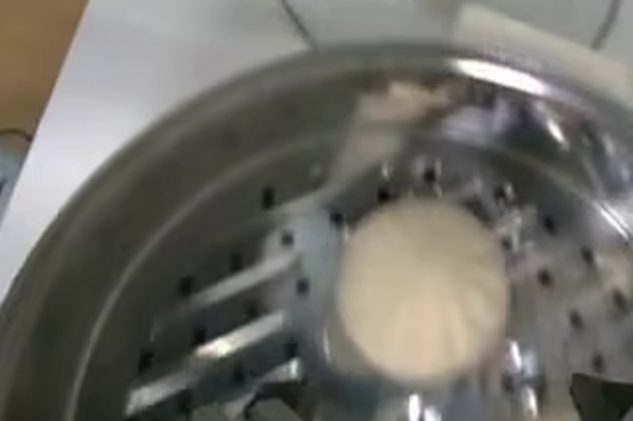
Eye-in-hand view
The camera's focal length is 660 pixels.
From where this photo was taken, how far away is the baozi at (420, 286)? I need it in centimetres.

It's 26 centimetres away.

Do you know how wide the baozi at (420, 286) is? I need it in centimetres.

Somewhere near 7 centimetres.

